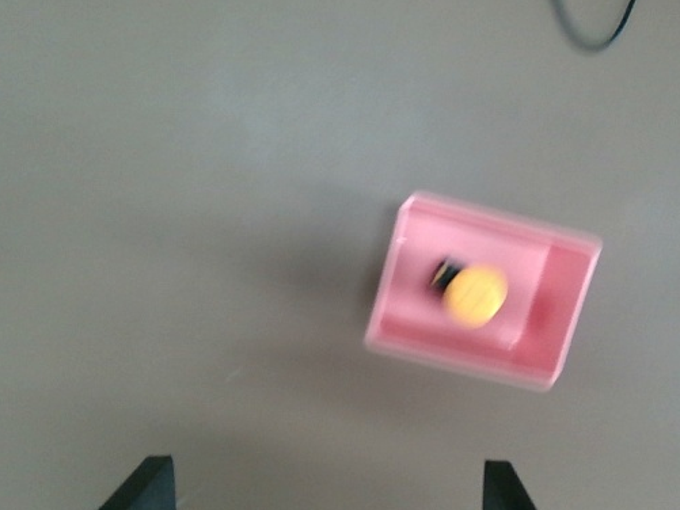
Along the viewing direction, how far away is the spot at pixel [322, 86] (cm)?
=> Looks like 41.7 centimeters.
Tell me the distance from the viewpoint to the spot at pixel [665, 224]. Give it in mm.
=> 425 millimeters or so.
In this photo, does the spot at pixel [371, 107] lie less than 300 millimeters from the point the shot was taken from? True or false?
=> False.
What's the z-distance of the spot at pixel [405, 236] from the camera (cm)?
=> Roughly 42.9 centimeters from the viewpoint.
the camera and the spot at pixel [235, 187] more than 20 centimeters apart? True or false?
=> True.
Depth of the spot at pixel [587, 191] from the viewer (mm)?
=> Estimated at 423 millimeters.
